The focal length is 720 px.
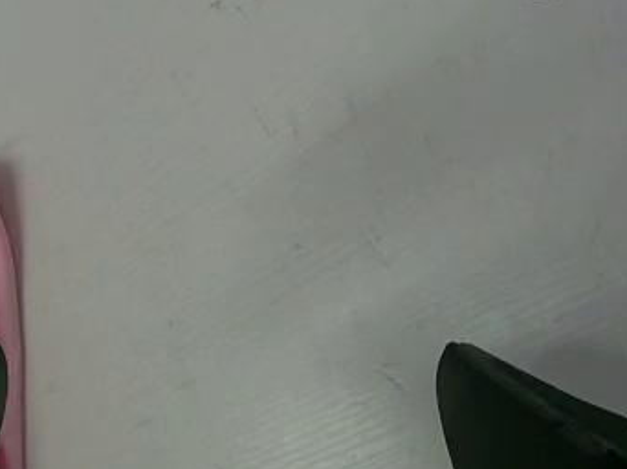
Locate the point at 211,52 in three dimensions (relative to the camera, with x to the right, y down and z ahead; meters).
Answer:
(-0.039, -0.069, 0.273)

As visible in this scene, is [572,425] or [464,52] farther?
[464,52]

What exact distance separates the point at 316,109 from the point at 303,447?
114 millimetres

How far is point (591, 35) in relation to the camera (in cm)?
21.7

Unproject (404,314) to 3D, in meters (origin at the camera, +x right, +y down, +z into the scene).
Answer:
(0.027, 0.025, 0.229)

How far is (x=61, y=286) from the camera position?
29.1 cm

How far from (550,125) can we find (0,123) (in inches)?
9.25

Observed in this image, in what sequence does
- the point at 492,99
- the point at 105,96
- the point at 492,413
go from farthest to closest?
the point at 105,96 > the point at 492,99 > the point at 492,413

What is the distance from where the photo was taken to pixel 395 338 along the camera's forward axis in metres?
0.229

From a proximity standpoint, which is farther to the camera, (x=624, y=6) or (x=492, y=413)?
(x=624, y=6)

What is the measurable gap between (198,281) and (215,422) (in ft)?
0.167

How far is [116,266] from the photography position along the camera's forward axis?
28.0 cm

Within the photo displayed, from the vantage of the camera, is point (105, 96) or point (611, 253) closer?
point (611, 253)

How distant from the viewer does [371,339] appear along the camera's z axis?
23.2 cm

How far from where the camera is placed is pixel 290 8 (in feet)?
0.856

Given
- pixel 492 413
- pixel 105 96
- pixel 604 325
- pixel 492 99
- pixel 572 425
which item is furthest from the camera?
pixel 105 96

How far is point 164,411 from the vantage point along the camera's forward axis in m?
0.261

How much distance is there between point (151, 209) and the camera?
275 mm

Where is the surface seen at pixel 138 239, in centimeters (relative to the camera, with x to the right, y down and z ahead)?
(-6.8, 0.2, 27.6)

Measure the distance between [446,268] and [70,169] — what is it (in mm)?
164

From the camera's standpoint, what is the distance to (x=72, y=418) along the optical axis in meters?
0.279

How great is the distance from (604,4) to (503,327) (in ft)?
0.314

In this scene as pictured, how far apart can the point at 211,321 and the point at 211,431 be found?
0.039 m
